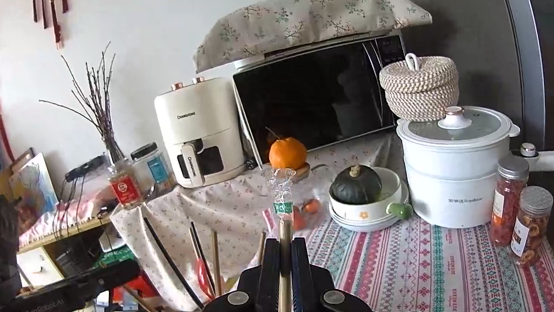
Operator: To shift a digital zoom from framing the dark squash located at (357, 185) to framing the red jar located at (513, 169), which horizontal direction must the view pan in the image, right or left?
A: right B: left
Robot: A
Operator: If the robot grabbed the dark squash located at (357, 185) when it meant to grab the red jar located at (513, 169), did it err to the left or right?
A: right B: left
Robot: B
Operator: If a robot cleared objects in order of distance from the camera, farthest first, would the red jar located at (513, 169) be cleared before the dark squash located at (357, 185)?
A: no B: yes
Robot: A
